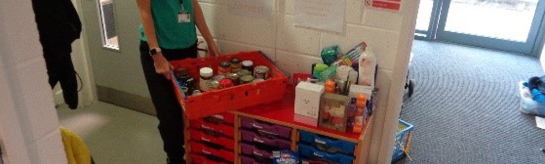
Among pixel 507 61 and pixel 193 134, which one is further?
pixel 507 61

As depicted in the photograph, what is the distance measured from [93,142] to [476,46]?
3.95 metres

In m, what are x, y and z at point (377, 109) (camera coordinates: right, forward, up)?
(0.52, 2.21, -0.14)

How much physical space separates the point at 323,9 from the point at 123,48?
4.95 ft

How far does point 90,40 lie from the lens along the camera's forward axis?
9.97 ft

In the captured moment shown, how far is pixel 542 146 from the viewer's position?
2.85 m

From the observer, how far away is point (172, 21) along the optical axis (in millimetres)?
2045

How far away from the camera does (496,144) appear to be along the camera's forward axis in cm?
285

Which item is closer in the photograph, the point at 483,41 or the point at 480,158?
the point at 480,158

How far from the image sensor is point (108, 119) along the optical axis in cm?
302

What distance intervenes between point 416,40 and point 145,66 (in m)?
3.58

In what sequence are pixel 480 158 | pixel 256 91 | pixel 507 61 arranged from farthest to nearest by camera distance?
pixel 507 61 > pixel 480 158 > pixel 256 91

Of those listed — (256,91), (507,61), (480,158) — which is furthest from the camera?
(507,61)

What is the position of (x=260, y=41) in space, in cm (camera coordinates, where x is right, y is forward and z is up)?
(-6, 230, 21)

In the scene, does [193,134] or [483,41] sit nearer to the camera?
[193,134]

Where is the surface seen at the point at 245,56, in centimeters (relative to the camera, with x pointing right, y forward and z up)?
(-14, 227, 13)

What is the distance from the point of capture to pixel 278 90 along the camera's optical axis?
2045 millimetres

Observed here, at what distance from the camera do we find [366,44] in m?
2.06

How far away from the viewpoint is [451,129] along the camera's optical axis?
3.02 meters

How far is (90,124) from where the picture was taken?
296cm

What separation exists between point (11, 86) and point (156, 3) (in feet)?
3.71

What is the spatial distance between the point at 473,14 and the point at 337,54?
11.6 ft

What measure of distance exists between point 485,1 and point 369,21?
3.64 metres
